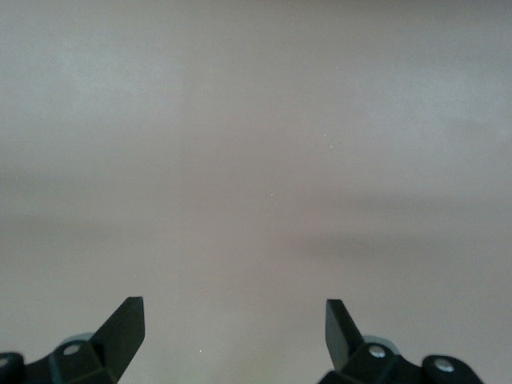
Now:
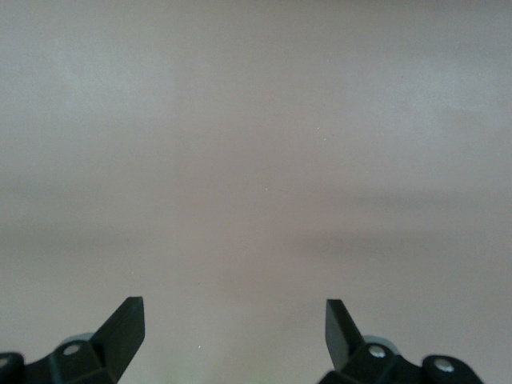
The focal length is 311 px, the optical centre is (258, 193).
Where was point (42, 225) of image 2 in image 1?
[46, 225]
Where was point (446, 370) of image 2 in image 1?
on the gripper
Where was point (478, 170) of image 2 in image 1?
[484, 180]
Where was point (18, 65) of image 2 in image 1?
[27, 65]
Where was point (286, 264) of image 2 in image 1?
[288, 270]
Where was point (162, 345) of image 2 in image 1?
[162, 347]
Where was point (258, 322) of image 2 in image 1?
[260, 326]
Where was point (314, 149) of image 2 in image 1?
[320, 155]
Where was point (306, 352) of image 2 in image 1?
[306, 358]
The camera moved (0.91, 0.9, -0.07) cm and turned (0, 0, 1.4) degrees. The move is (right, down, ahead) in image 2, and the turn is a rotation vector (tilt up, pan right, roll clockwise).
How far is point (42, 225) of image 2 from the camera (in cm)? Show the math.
Same point in image 1: (46, 225)
Lens distortion: small
Without the rotation = (46, 225) rotated by (0, 0, -1.4) degrees = (47, 230)
Disparity in x = 47 − 42 = 5 px, too small to triangulate
Depth ≈ 56.6 cm
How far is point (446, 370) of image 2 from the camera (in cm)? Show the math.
Same point in image 1: it moves with the camera, so can't triangulate
Depth ≈ 9.2 cm
